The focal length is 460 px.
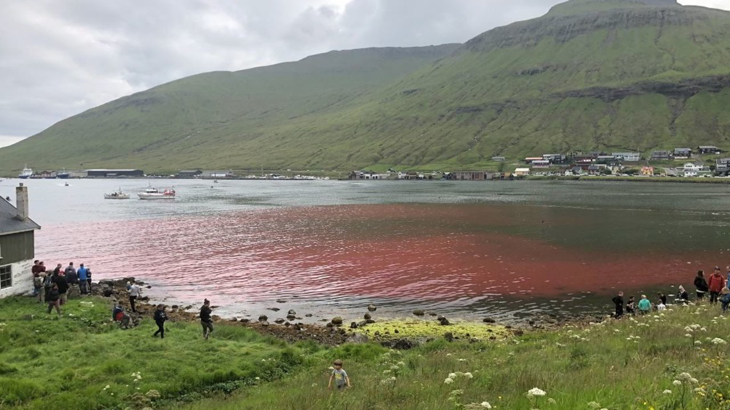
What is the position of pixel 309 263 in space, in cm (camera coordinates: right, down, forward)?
(-633, 669, 5328)

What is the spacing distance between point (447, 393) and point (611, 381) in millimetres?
4354

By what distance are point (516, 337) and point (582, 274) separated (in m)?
22.6

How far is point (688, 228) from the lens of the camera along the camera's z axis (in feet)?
238

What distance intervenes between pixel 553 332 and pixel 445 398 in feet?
58.4

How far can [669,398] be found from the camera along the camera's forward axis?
9.73 metres

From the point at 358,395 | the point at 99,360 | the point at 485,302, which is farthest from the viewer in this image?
the point at 485,302

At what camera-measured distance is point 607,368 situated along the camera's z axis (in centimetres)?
1452

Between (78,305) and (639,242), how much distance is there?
211ft

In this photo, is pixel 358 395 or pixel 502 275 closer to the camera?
pixel 358 395

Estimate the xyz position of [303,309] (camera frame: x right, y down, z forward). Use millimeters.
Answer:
(-4885, 8239, 36562)

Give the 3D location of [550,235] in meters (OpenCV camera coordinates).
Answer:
(27.94, 4.56, 69.94)

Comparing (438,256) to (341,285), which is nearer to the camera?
(341,285)

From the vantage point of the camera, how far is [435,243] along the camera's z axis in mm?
64188

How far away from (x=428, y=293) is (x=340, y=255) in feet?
61.2

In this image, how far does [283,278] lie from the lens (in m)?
46.5

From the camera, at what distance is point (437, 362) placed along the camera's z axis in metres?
19.4

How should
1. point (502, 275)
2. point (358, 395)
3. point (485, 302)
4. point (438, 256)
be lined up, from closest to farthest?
1. point (358, 395)
2. point (485, 302)
3. point (502, 275)
4. point (438, 256)

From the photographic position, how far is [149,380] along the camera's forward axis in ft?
59.4

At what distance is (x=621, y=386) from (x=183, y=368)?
16.2m

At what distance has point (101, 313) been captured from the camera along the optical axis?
2872cm

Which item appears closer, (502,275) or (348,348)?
(348,348)

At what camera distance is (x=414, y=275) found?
4703cm
